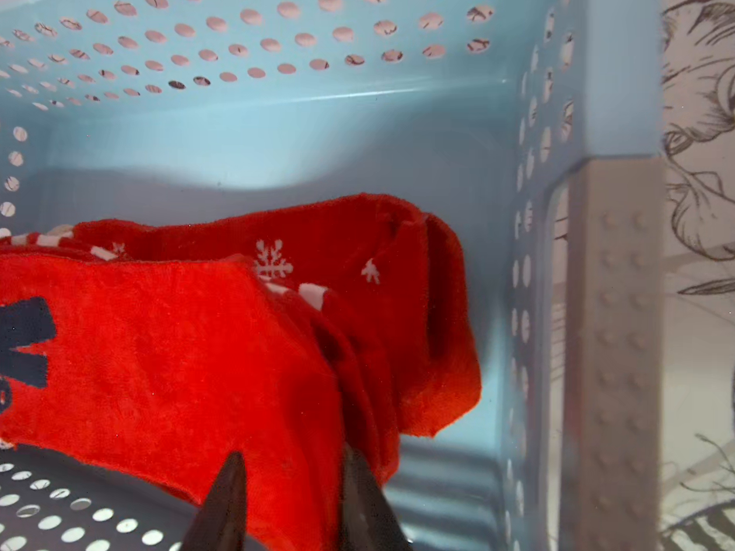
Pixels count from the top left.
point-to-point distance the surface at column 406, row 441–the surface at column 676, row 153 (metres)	0.13
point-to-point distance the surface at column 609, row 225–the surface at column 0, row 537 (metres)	0.23
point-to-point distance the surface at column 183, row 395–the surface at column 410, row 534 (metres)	0.10
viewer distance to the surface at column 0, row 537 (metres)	0.14
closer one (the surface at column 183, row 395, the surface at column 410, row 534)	surface at column 183, row 395
